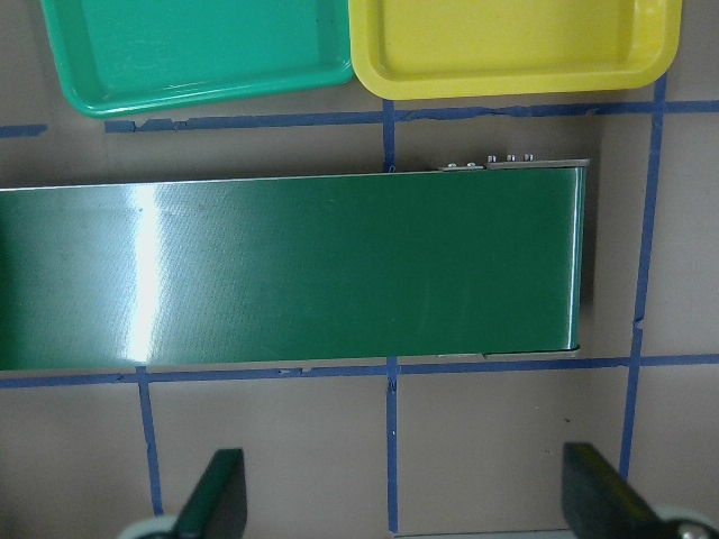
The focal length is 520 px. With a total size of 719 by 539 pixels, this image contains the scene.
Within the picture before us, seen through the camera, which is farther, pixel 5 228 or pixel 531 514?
pixel 531 514

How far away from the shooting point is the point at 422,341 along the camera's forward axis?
43.2 centimetres

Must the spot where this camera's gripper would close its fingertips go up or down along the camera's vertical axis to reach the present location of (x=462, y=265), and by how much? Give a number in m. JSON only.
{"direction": "up", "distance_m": 0.061}

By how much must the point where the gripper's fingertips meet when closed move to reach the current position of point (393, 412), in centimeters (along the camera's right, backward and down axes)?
(2.0, -36.6, 8.6)

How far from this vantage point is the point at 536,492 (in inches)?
21.69

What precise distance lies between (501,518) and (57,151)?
0.57 metres

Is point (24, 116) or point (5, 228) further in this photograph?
point (24, 116)

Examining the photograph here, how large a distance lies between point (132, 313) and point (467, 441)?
0.34 metres

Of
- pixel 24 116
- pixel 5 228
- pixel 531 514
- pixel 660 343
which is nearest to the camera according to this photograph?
pixel 5 228

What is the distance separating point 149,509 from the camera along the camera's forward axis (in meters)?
0.55

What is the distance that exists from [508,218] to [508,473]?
0.29m

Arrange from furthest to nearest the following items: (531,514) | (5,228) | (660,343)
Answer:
(531,514) > (660,343) > (5,228)

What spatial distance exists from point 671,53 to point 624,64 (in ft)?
0.11

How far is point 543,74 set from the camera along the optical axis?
42.3cm

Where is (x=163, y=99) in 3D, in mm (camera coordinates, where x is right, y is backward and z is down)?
(-163, -428, -140)

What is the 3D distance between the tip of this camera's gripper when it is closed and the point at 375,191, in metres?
0.27

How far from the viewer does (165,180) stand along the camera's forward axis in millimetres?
469

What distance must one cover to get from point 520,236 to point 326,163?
0.18m

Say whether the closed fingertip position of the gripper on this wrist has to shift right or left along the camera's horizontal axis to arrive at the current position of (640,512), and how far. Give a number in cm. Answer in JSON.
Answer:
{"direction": "right", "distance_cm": 4.8}

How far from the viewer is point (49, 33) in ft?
1.37

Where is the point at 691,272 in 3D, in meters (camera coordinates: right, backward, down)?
(0.311, -0.492, 0.003)

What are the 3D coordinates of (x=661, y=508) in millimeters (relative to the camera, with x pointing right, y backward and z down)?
(321, -557, 256)

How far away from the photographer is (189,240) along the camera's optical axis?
0.41 metres

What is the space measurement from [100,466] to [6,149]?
0.32 metres

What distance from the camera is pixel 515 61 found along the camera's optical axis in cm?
44.5

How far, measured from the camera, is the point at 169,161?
46.5cm

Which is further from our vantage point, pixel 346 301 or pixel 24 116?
pixel 24 116
